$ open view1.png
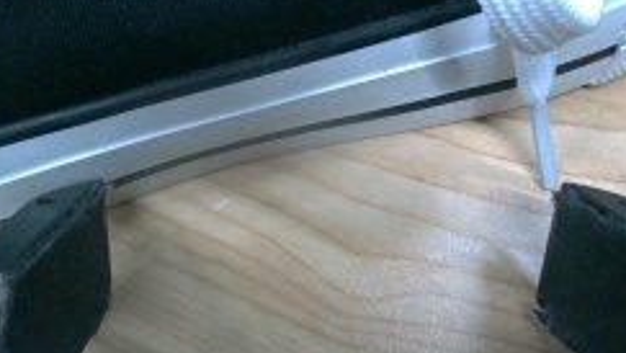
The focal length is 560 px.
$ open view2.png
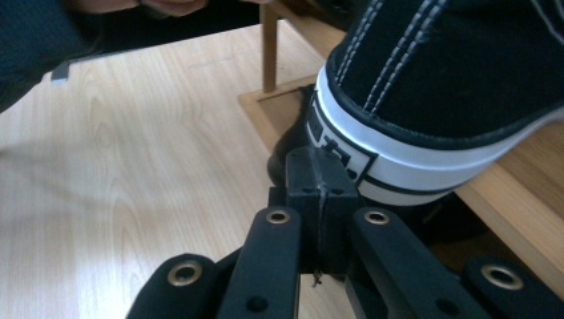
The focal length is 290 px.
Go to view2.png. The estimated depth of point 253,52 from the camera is 19.4 inches.
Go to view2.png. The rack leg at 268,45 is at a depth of 14.1 inches.
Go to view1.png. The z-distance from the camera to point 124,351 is 3.8 inches.
